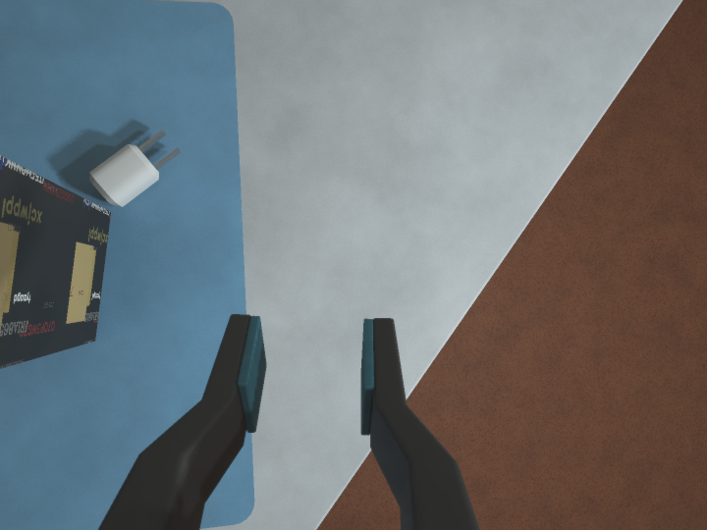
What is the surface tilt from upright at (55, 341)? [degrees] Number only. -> 0
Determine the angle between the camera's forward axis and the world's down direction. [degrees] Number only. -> 10
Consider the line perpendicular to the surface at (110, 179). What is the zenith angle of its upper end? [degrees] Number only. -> 0
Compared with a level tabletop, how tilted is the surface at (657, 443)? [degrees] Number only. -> 0
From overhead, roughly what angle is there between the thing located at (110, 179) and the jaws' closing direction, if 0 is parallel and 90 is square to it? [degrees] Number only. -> 42
